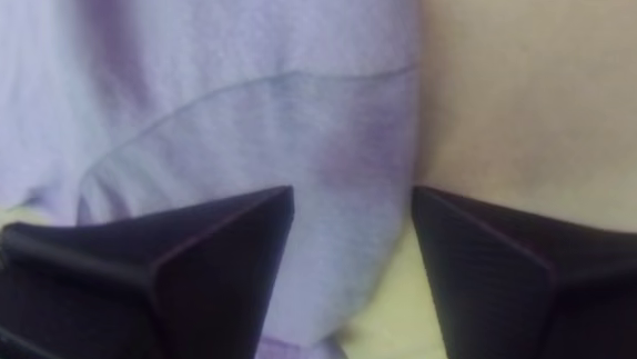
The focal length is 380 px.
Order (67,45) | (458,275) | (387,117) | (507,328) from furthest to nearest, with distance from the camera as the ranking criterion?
(67,45)
(387,117)
(458,275)
(507,328)

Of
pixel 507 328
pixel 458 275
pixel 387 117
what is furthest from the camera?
pixel 387 117

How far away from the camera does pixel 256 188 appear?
0.125 metres

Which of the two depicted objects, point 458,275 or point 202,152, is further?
point 202,152

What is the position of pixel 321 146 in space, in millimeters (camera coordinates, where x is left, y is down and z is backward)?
(-1, -9, -106)

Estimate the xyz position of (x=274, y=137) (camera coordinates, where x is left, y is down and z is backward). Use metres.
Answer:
(0.013, -0.012, -0.111)

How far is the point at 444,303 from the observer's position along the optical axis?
0.291 feet

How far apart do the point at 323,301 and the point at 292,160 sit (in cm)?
7.6

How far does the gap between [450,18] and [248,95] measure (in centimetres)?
5.9

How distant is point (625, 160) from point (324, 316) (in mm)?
135

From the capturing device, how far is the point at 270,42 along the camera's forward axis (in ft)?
0.324

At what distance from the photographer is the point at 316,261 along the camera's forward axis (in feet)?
0.483

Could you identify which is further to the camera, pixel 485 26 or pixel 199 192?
pixel 199 192

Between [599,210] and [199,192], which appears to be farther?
[199,192]

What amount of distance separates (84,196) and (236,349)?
136mm

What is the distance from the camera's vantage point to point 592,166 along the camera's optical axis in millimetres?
95

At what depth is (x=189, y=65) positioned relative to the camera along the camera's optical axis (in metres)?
0.113

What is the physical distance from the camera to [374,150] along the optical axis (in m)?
0.102

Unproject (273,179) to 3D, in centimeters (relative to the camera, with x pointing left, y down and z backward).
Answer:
(1.4, 0.0, -12.0)

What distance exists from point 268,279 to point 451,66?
73 millimetres

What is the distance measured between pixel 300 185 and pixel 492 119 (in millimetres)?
60

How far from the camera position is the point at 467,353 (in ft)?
0.243

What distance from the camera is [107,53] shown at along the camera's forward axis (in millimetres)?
123
